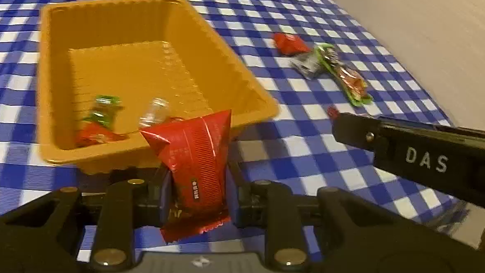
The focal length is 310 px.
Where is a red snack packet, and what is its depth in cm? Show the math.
Position in the image: (193, 148)
Endpoints: (185, 120), (208, 230)
Size in the image = √((208 - 185)² + (230 - 120)²) = 112 px
Actual size ≈ 5.7 cm
Distance from the camera = focal length × actual size / size in the image = 310 × 5.7 / 112 = 15.8 cm
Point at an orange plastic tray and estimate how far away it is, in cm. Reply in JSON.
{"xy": [133, 49], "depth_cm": 44.2}
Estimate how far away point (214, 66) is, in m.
0.367
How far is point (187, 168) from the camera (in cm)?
14.5
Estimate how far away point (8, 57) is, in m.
0.379
